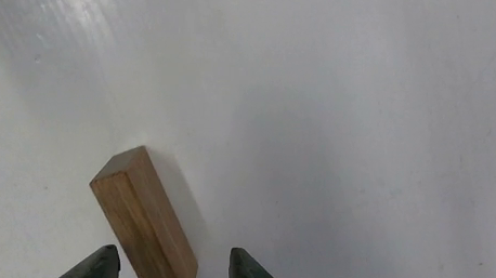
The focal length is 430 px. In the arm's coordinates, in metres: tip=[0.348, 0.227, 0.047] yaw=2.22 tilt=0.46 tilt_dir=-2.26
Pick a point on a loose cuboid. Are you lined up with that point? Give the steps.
Loose cuboid: pixel (145, 228)
Where the gripper would land: (176, 243)
Offset right in the image ≈ -0.009 m
Offset up in the image ≈ 0.009 m
Image right, in the arm's axes = (cos(yaw), sin(yaw)) = (cos(2.22), sin(2.22)) = (-0.605, 0.797)
Image up, in the arm's axes = (-sin(yaw), cos(yaw)) = (-0.797, -0.605)
Move = offset right · image right + offset up · image up = -0.009 · (-0.605, 0.797) + 0.009 · (-0.797, -0.605) = (-0.002, -0.013) m
New position = tip + move = (0.348, 0.227) + (-0.002, -0.013) = (0.346, 0.214) m
Distance to move = √((-0.002)² + (-0.013)²) = 0.013 m
Lined up (within 0.02 m)? 0.013 < 0.02, so yes
